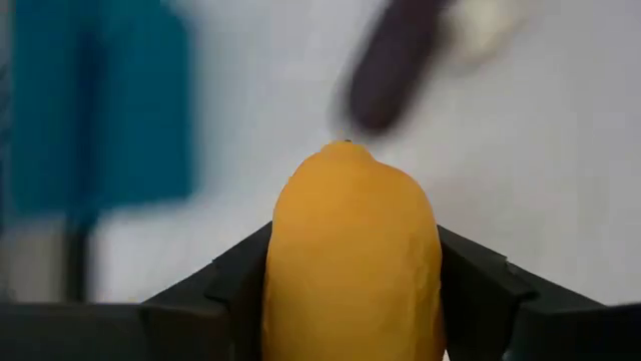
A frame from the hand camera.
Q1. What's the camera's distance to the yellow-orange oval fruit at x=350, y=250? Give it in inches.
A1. I'd say 2.8 in.

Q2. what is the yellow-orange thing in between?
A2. the black gripper fingers

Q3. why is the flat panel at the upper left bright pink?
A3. it isn't pink, the panel at the upper left is teal blue.

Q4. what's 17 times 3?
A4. it's 51

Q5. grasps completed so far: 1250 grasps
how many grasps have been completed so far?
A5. 1250 grasps have been completed so far.

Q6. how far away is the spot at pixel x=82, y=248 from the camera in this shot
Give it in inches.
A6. Its depth is about 11.6 in.

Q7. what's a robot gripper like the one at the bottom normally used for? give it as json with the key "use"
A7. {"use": "grasping and holding objects"}

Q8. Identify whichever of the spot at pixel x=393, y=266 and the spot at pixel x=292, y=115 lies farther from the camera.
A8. The spot at pixel x=292, y=115 is more distant.

